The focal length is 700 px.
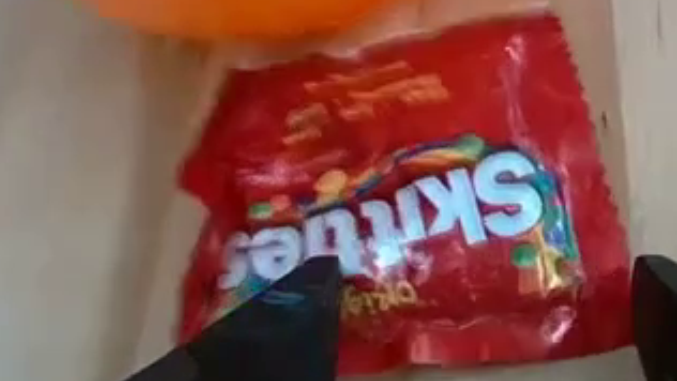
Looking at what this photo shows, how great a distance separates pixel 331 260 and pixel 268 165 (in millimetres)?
31

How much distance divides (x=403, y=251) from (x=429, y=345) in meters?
0.015

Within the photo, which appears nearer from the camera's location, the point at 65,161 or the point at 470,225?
the point at 470,225

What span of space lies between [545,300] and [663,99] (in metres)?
0.046

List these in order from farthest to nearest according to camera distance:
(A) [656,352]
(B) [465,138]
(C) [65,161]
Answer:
(C) [65,161], (B) [465,138], (A) [656,352]

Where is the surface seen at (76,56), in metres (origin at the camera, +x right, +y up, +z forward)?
(-0.059, 0.031, 0.169)

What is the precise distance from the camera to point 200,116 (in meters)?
0.149

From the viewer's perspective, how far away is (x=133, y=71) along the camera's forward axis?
162mm

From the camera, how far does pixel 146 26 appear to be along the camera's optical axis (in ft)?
0.481

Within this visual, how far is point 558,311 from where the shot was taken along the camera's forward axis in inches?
4.19

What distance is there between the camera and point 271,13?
133 millimetres

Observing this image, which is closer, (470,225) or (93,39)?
(470,225)

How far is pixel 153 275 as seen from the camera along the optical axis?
135 mm

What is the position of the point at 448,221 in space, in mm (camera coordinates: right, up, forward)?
(18, -5, 112)

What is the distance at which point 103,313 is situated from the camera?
134 millimetres

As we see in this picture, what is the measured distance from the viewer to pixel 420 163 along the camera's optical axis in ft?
0.391

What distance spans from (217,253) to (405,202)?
35 millimetres

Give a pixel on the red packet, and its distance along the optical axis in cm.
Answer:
[399, 234], 11.4 cm
